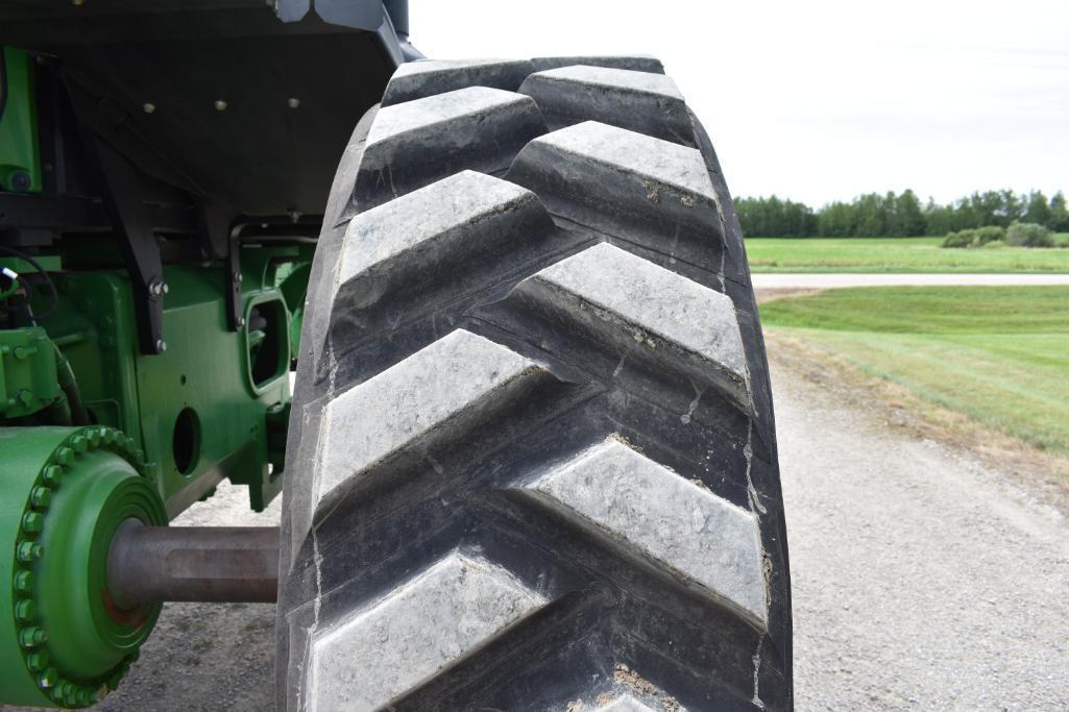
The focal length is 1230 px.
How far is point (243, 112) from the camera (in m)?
2.499
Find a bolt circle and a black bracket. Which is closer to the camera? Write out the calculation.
Bolt circle: at (61, 549), depth ~ 195.7 cm
Black bracket: at (136, 244), depth ~ 252.0 cm
Comparison: 195.7 < 252.0
Answer: bolt circle
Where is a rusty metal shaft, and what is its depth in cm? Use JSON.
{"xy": [194, 564], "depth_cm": 210.0}
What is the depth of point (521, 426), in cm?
165.7
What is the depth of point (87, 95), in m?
2.387
